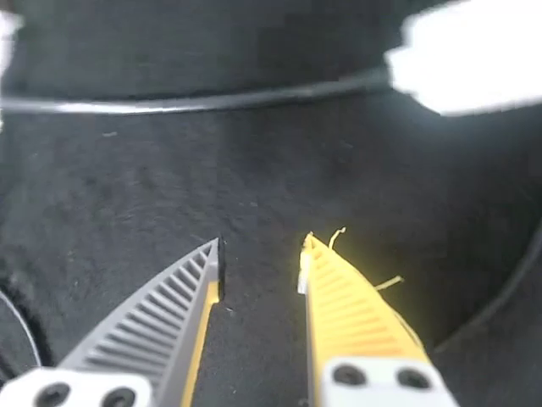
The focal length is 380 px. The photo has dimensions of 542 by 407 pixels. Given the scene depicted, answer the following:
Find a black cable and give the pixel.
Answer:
(194,101)

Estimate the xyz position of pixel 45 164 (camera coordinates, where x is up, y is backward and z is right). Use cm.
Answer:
(1.3, -14.9, -8.3)

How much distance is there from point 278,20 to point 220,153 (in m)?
0.05

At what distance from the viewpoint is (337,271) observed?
4.29 inches

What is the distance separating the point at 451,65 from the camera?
0.413 feet

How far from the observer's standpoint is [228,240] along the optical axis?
0.16 m

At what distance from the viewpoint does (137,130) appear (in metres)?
0.15

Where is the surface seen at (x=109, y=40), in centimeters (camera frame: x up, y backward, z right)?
(5.5, -13.6, -5.3)

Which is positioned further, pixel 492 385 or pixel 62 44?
pixel 492 385

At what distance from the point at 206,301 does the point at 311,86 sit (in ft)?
0.28

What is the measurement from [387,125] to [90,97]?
112mm

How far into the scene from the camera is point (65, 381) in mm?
70

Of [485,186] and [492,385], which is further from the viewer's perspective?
[492,385]

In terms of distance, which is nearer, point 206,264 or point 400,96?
point 206,264

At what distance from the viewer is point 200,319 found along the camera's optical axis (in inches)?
3.94

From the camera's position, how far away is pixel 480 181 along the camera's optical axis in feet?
0.51

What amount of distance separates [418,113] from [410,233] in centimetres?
5.0

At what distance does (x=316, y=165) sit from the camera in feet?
0.50
